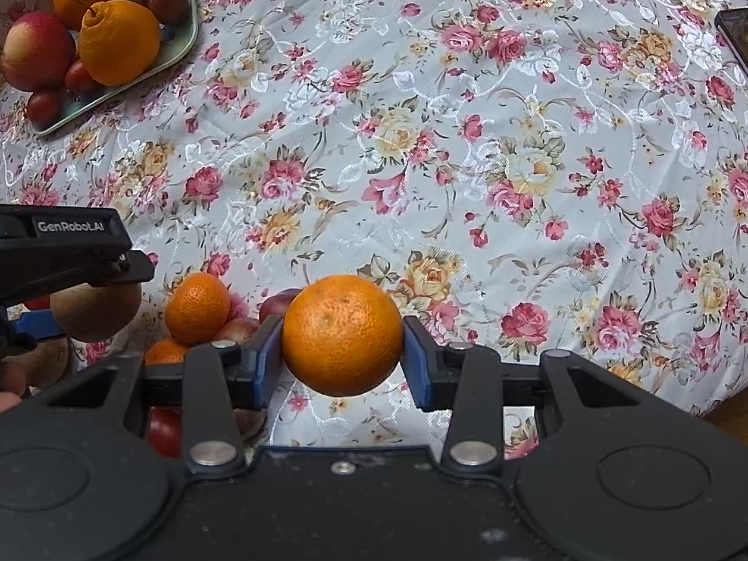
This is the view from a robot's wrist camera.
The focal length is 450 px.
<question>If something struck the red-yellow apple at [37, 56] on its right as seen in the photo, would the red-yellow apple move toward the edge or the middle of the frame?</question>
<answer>the edge</answer>
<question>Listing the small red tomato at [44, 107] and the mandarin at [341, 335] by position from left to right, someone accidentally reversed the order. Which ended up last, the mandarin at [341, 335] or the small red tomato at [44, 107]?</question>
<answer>the small red tomato</answer>
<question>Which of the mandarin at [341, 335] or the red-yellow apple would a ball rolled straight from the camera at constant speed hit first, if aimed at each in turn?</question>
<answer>the mandarin</answer>
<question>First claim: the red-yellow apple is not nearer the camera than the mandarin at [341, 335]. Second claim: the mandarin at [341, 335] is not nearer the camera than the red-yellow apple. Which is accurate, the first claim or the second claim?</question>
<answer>the first claim</answer>
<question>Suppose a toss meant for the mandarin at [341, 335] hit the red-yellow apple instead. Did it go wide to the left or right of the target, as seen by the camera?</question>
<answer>left</answer>
